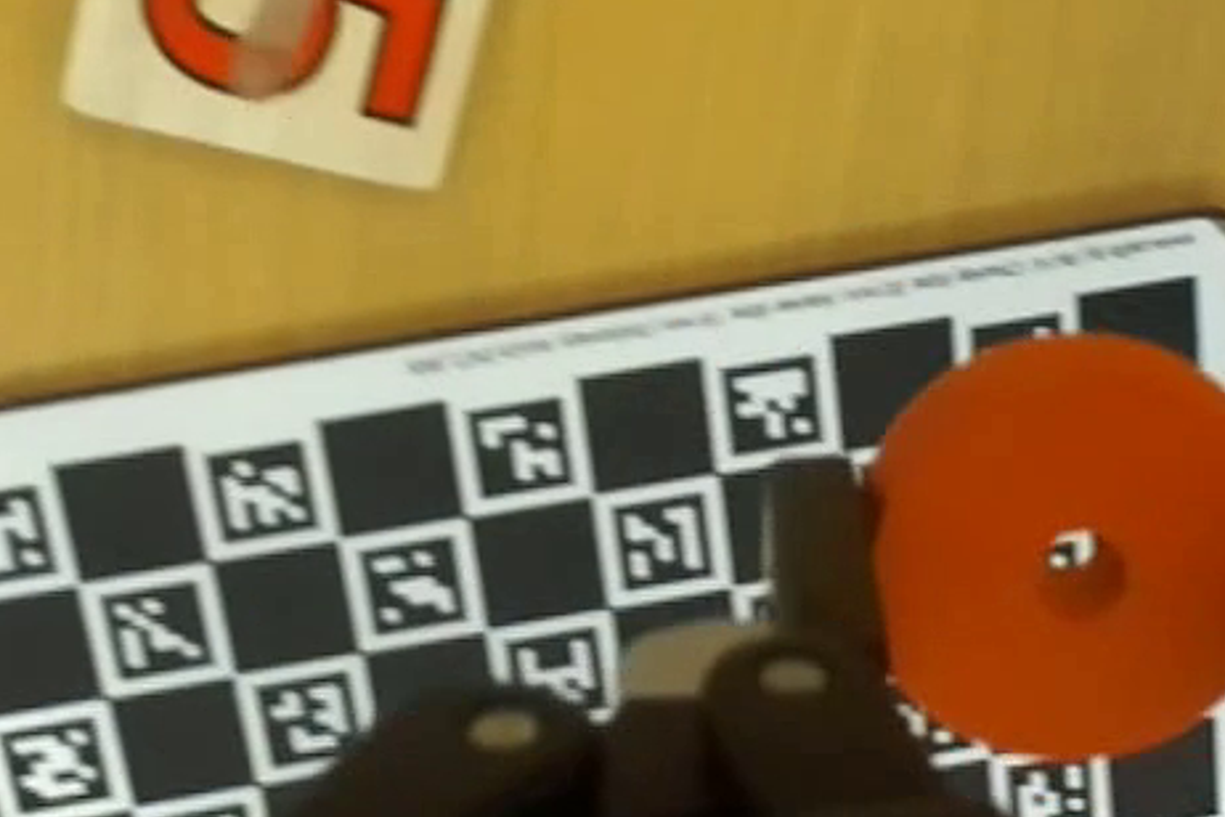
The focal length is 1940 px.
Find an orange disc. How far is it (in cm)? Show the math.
Pixel: (1088, 510)
Opposite edges: (1076, 338), (1089, 757)
Apparent span = √((1089 − 1076)² + (757 − 338)²) = 419 px
True span ≈ 3.5 cm
Depth = focal length × true span / apparent span = 1940 × 3.5 / 419 = 16.2 cm
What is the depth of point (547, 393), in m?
0.300
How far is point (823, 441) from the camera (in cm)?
30.9
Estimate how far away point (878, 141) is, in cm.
30.2
